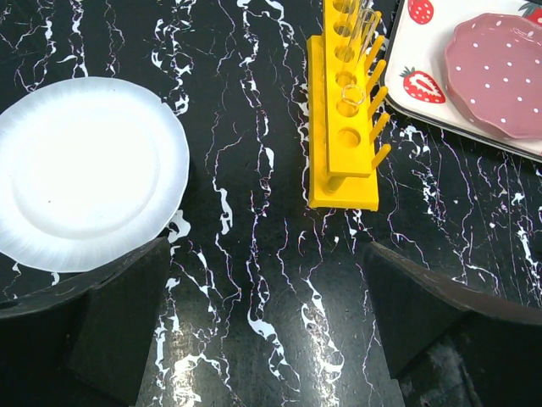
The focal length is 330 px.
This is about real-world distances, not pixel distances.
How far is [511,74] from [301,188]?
0.332 m

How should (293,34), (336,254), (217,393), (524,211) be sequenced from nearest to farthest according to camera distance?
(217,393)
(336,254)
(524,211)
(293,34)

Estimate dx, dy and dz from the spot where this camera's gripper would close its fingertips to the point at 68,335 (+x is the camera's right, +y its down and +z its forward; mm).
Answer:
(-44, 9, -76)

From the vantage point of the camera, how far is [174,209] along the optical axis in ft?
1.040

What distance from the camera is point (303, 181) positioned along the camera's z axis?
382 millimetres

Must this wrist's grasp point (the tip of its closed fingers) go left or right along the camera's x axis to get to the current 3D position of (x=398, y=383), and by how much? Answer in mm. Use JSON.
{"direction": "right", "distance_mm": 45}

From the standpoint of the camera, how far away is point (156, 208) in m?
0.324

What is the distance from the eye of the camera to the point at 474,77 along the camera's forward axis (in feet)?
1.412

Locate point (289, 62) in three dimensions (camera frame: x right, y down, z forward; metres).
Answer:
(0.022, -0.189, 0.432)

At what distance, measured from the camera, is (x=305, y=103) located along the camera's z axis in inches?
16.33

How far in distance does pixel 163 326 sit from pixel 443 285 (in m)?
0.292

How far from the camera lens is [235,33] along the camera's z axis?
439mm

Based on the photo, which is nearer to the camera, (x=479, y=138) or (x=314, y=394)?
(x=314, y=394)

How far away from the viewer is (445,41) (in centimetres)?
45.9

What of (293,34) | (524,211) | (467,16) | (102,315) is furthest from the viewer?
(467,16)

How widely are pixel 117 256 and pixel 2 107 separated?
24.7 cm

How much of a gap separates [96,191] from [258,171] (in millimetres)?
176

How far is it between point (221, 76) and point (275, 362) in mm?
337

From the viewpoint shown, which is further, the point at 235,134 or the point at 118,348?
the point at 235,134

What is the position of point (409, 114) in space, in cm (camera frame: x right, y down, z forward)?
(16.8, -11.4, 40.3)

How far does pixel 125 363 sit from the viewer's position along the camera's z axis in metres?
0.103

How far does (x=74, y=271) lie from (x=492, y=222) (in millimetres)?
449

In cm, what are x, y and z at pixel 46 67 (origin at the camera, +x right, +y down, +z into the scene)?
(-27.7, -17.1, 40.1)

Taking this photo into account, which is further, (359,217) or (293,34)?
(293,34)

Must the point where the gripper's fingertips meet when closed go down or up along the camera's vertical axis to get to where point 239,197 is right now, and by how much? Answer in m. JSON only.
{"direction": "up", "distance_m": 0.029}

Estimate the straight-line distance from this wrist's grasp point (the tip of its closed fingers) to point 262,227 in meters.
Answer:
0.212

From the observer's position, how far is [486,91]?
425 millimetres
